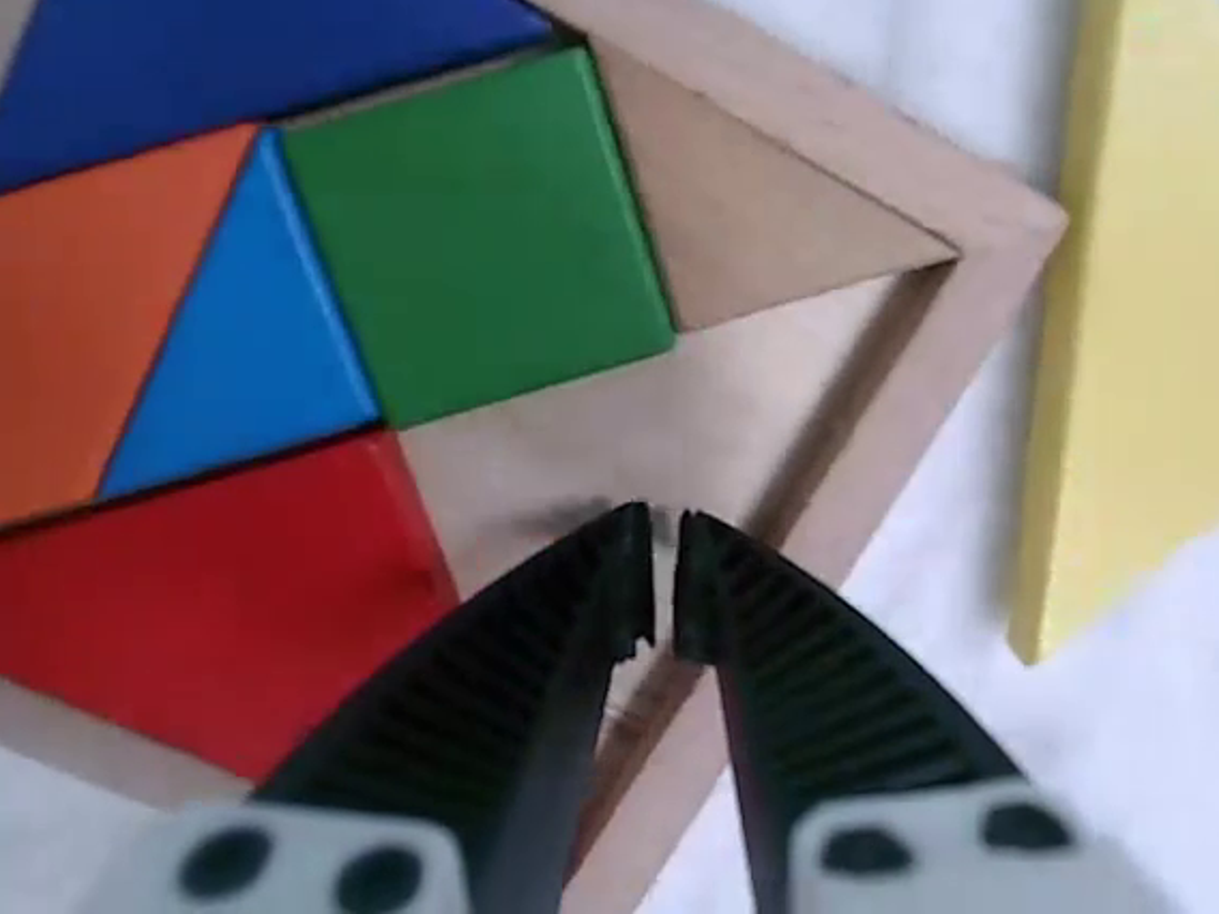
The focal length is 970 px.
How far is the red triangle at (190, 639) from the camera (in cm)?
12.5
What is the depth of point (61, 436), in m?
0.12
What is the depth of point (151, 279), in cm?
11.2
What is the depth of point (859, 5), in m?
0.12
